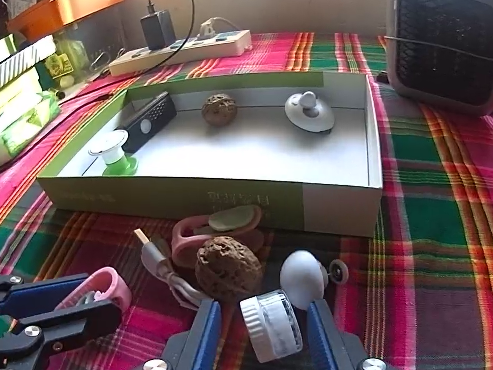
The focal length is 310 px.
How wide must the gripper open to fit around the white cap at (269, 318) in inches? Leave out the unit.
0.7
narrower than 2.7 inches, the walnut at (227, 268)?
Yep
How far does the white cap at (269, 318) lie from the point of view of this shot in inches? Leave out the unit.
4.3
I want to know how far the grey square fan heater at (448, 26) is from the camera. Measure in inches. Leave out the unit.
7.0
